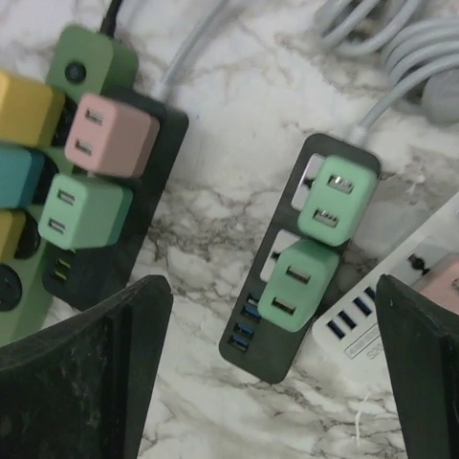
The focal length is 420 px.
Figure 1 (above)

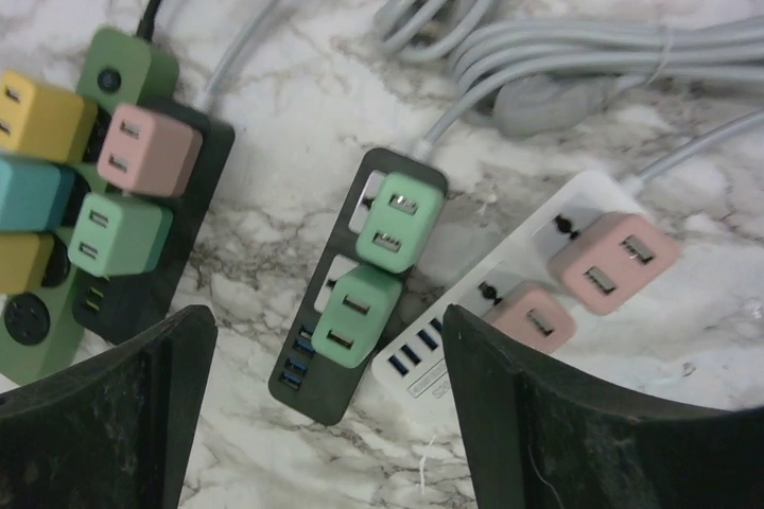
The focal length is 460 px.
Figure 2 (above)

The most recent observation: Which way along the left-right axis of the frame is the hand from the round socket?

Right

